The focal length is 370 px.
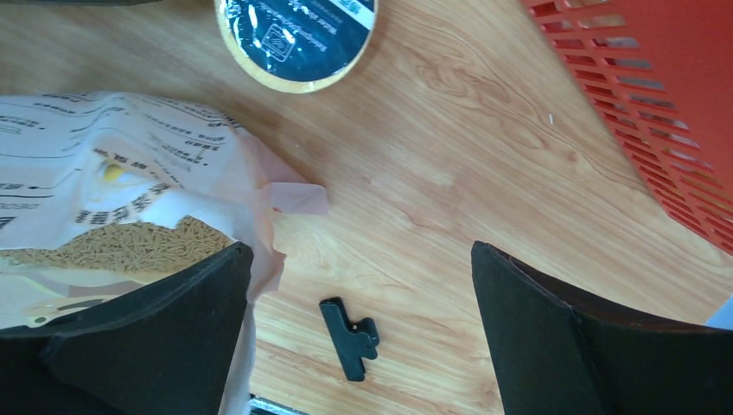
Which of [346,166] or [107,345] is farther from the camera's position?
[346,166]

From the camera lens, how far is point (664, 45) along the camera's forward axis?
0.563 ft

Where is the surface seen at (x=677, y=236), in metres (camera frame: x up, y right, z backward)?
(-0.031, 0.313, -0.365)

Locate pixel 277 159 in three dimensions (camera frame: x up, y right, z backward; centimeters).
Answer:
(3.5, -6.6, -28.5)

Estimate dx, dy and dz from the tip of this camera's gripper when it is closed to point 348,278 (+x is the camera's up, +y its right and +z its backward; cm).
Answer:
(-5.1, -0.7, -20.1)

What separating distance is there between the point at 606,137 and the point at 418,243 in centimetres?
18.8

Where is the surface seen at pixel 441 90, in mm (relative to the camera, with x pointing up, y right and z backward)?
(92, 63, -297)

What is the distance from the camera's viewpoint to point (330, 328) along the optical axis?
0.360 metres

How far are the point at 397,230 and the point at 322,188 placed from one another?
80 millimetres

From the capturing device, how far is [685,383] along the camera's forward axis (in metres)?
0.053

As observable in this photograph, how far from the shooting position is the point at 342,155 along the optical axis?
0.309 metres

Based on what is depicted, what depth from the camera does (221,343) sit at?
0.381ft

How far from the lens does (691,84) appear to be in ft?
0.576

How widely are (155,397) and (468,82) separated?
0.946 ft

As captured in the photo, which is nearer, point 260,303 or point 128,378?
point 128,378

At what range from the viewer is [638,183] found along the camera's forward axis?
0.341 metres

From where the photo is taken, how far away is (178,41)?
269 millimetres

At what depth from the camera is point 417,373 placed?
39.8 centimetres

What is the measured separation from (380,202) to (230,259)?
0.212 metres

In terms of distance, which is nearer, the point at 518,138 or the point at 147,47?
the point at 147,47

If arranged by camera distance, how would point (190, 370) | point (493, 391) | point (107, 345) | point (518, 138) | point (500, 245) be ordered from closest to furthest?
point (107, 345) < point (190, 370) < point (518, 138) < point (500, 245) < point (493, 391)

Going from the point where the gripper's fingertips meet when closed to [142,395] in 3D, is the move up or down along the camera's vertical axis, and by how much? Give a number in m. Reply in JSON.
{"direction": "down", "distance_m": 0.021}

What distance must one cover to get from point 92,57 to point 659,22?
346mm

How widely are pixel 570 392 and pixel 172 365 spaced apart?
90 millimetres

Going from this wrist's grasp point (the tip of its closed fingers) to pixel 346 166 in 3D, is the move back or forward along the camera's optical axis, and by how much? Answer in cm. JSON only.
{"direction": "forward", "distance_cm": 16.3}

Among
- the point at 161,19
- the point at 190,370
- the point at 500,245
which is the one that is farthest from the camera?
the point at 500,245

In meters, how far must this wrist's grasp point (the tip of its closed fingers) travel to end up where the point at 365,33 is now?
0.160
